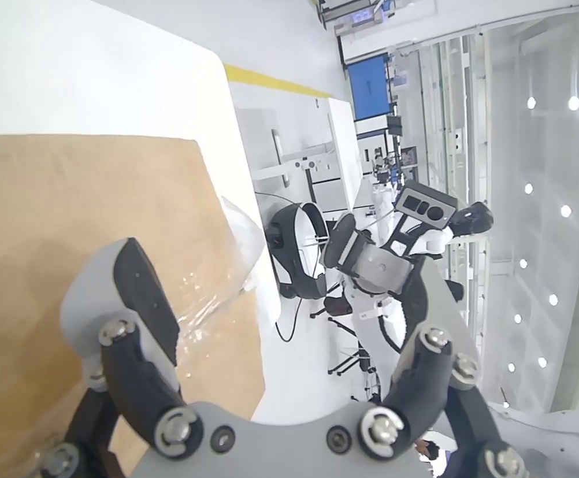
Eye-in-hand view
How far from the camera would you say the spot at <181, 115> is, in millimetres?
426 mm
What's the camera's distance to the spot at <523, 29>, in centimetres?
510.9 cm
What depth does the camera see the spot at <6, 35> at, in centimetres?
21.7 cm
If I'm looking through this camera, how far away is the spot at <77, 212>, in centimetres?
12.0 cm
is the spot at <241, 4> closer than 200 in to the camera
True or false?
True
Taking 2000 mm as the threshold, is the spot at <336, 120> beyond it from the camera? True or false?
False
